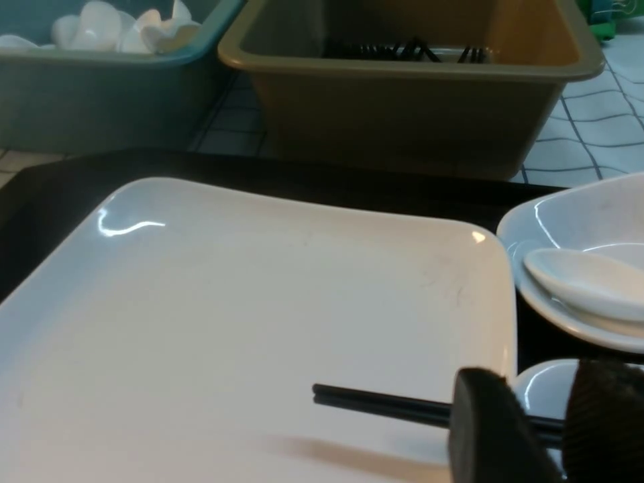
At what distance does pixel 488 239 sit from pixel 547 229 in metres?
0.046

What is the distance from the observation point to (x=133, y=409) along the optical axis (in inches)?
10.93

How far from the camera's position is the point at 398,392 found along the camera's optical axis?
0.923 ft

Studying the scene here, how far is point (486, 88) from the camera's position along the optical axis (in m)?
0.357

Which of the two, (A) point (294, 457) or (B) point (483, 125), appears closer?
(A) point (294, 457)

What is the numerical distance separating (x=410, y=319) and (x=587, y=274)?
99 millimetres

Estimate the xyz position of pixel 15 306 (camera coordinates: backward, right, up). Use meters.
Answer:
(-0.324, -0.164, -0.035)

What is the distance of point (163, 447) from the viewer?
263 mm

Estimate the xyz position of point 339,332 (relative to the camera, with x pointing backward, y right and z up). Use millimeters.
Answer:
(-312, 9, -47)

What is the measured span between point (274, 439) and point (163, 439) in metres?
0.049

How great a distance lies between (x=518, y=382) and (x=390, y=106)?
0.187 metres

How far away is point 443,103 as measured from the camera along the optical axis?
1.216 ft

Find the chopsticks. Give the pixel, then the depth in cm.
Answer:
(379,403), 24.4 cm

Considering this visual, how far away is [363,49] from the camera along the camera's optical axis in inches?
23.92

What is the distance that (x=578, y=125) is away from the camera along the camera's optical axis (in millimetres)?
479

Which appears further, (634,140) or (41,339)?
(634,140)

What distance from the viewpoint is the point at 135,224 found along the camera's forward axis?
37.9cm
